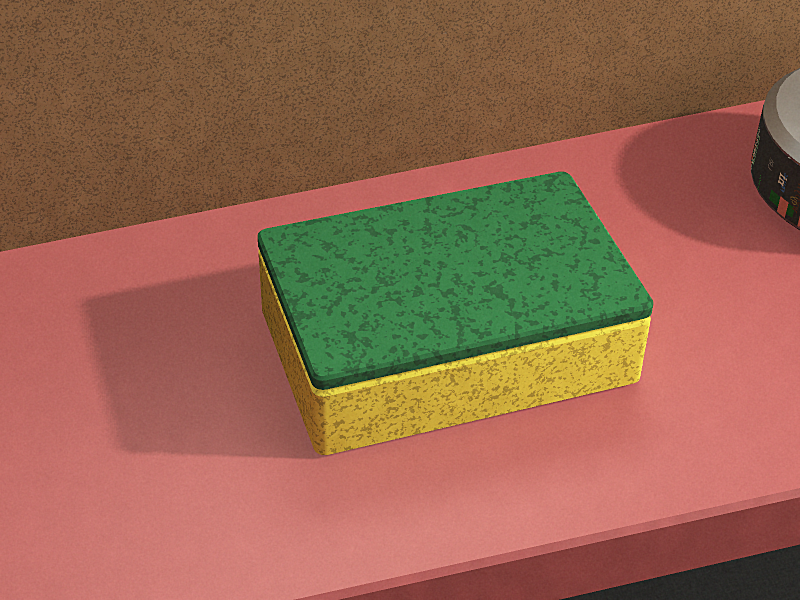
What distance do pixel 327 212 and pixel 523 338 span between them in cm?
12.7

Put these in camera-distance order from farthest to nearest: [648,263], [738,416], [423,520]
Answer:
[648,263], [738,416], [423,520]

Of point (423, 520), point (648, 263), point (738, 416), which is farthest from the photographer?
point (648, 263)

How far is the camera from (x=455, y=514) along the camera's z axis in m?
0.457

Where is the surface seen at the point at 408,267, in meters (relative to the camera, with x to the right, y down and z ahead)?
(0.003, -0.011, 0.485)

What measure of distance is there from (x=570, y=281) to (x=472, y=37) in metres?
0.117

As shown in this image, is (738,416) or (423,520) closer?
(423,520)

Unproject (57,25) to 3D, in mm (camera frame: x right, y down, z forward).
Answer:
(-113, -90, 490)

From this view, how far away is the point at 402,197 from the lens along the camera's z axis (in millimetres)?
570

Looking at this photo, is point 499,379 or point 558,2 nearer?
point 499,379

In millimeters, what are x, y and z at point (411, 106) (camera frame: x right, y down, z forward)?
(4, -73, 561)

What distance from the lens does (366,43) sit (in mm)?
535

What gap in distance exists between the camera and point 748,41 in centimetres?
59.6

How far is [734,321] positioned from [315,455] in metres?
0.158

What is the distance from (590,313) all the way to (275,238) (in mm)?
107

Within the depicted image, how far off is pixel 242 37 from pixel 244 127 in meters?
0.038

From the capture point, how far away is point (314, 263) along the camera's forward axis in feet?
1.592

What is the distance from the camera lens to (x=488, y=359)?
0.466 meters

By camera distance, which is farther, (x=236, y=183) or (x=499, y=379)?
(x=236, y=183)

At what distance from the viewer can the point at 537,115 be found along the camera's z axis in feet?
1.920

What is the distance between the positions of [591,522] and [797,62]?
0.826 ft

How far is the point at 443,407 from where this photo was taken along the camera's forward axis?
474mm

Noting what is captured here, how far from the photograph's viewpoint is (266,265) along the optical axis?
49.0 centimetres
